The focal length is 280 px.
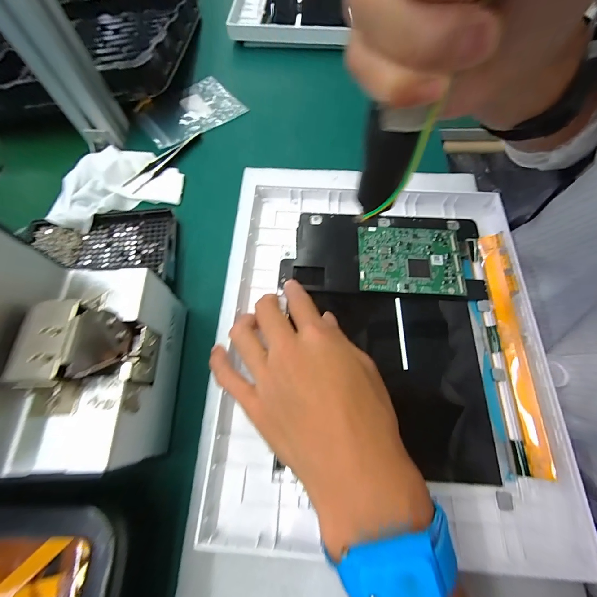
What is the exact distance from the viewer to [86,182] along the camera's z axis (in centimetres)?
31.2

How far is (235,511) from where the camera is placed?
0.632 ft

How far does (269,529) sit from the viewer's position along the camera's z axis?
7.44 inches

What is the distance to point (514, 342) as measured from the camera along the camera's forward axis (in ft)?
0.75

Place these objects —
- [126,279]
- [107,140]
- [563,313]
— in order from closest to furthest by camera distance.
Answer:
[126,279], [563,313], [107,140]

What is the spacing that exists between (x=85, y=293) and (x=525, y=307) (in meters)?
0.34

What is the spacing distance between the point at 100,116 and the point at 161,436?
345 mm

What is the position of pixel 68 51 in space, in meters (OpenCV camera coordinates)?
(-0.219, -0.235, 0.264)

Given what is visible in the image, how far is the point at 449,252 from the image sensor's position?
262 mm

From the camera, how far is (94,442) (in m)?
0.15

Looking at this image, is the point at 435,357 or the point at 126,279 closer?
the point at 126,279

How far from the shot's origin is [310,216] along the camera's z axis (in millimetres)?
289

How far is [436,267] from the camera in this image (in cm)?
25.7

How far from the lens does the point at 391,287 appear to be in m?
0.25

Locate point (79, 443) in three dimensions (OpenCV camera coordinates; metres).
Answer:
(-0.117, 0.078, 0.149)

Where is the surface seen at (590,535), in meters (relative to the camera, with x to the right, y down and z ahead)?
(0.186, 0.151, 0.177)

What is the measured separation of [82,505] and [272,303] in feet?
0.49

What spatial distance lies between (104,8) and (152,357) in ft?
2.12

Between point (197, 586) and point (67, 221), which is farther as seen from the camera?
point (67, 221)

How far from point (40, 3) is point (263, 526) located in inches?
17.83

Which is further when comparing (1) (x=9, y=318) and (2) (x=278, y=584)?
(2) (x=278, y=584)

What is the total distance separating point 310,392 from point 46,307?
0.16 meters

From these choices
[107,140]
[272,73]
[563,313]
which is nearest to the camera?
[563,313]
